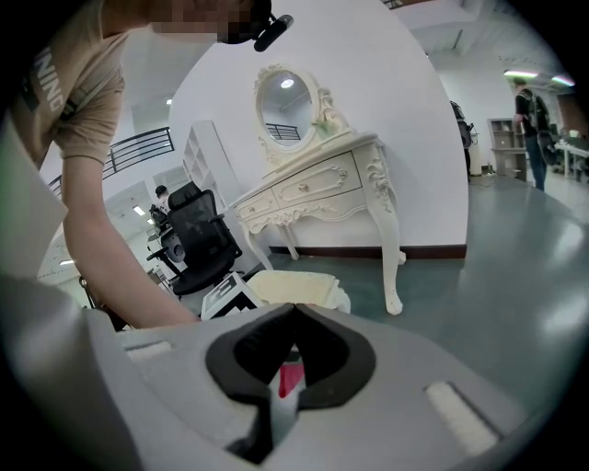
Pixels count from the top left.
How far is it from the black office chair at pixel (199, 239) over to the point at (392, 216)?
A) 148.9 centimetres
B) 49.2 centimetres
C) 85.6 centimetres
A
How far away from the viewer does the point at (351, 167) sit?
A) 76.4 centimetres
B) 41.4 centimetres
B
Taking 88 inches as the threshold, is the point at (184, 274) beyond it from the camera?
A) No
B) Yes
A
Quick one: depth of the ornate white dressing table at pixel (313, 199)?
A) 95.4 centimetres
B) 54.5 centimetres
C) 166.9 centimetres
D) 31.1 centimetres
B
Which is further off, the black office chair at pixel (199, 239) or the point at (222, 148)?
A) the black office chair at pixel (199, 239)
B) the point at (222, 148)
B
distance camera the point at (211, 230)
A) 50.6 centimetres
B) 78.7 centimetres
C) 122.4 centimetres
C
